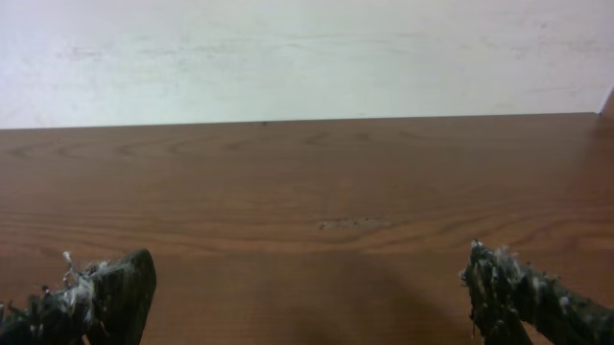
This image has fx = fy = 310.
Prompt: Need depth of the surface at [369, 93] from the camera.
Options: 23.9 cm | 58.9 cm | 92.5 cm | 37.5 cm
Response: 58.9 cm

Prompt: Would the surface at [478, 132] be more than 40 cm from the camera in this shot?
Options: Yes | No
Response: Yes

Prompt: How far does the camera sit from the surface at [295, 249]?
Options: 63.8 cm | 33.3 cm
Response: 33.3 cm

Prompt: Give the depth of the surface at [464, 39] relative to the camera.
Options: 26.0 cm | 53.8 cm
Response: 53.8 cm

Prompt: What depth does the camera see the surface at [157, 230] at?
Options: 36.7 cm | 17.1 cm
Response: 36.7 cm

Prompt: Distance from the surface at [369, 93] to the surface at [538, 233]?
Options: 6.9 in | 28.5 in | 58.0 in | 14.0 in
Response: 14.0 in

